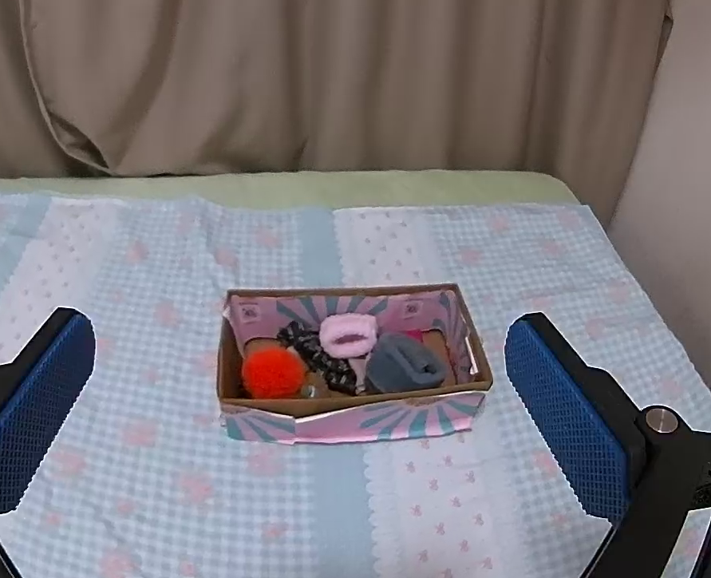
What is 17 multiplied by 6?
102
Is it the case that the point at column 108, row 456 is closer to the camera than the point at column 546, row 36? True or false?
true
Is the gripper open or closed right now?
Open
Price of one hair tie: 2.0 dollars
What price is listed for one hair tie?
2.0 dollars
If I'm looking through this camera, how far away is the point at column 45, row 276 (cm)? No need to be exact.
77 cm
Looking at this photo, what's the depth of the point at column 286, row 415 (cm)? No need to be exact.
56 cm
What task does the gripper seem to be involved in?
It seems to be picking up or sorting small soft items in an open box on a bed.
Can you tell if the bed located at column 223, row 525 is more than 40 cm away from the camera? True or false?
true
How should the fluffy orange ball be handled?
Squeeze it gently from both sides and lift it straight up, since it looks soft.
